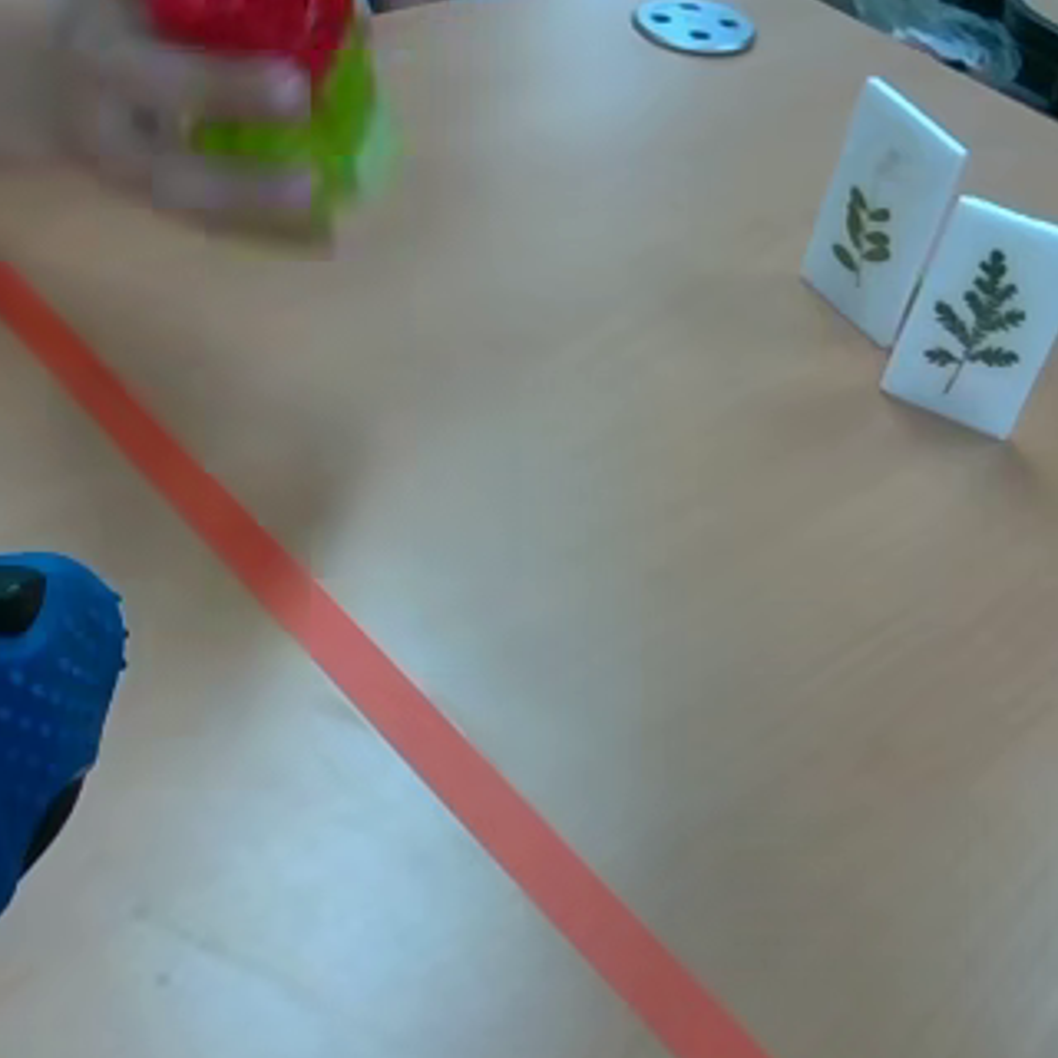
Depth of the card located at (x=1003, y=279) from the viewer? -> 50.1 centimeters
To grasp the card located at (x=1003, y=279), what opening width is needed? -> 5.5 centimeters
